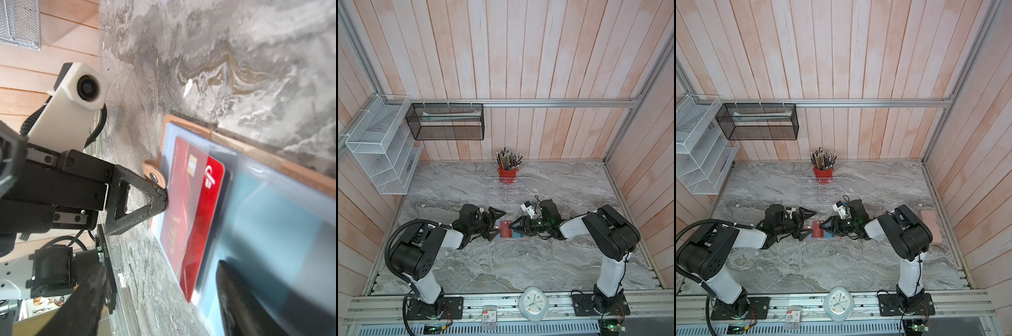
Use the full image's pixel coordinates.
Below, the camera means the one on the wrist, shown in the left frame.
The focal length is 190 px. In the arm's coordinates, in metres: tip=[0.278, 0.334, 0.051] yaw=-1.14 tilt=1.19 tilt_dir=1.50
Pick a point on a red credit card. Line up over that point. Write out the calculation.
Red credit card: pixel (195, 209)
Going straight down, the gripper lands at: (200, 260)
Gap right in the image ≈ -0.004 m
Gap up in the image ≈ 0.026 m
Image right, in the arm's axes = (cos(yaw), sin(yaw)) = (cos(-1.14), sin(-1.14)) = (0.418, -0.909)
Image up, in the arm's axes = (-sin(yaw), cos(yaw)) = (0.909, 0.418)
Move = gap right × image right + gap up × image up = -0.004 × (0.418, -0.909) + 0.026 × (0.909, 0.418) = (0.022, 0.015) m
Target = tip + move = (0.278, 0.334) + (0.022, 0.015) = (0.300, 0.349) m
Length of the move = √(0.022² + 0.015²) = 0.027 m
Lined up already (within 0.02 m)? 0.027 ≥ 0.02, so no
